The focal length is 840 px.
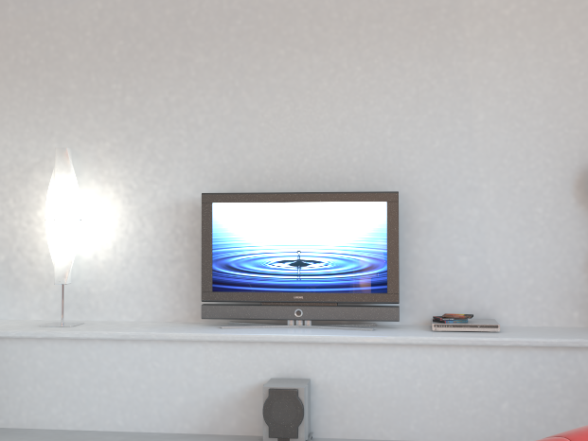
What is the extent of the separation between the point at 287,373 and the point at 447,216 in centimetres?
156

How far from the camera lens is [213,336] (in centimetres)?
538

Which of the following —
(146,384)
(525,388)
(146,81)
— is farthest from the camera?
(146,81)

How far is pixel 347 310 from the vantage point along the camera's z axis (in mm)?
5667

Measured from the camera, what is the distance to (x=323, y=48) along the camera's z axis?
19.5ft

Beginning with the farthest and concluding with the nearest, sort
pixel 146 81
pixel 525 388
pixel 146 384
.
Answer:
pixel 146 81, pixel 146 384, pixel 525 388

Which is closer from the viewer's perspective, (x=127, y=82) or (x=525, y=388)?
(x=525, y=388)

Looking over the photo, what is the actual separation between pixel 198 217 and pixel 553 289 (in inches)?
99.6

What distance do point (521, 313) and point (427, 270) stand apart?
2.28 ft

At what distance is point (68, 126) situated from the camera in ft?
20.4

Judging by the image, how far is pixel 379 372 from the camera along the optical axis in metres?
5.28

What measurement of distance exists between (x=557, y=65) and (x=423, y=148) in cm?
106

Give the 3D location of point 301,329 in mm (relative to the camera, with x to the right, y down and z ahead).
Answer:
(50, 724, 5582)

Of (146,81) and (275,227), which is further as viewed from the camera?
(146,81)

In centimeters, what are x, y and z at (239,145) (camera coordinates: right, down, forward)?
(-40, -54, 603)

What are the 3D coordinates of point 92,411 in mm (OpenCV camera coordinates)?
(-1321, 1249, 5545)

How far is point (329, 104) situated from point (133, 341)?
2116 millimetres

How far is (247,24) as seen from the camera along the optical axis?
6033 millimetres

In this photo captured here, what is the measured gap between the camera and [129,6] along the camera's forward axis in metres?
6.16

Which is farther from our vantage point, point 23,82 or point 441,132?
point 23,82

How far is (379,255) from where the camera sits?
5.65m

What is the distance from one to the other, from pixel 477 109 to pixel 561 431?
2.19 m

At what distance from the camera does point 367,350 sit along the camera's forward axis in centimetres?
529
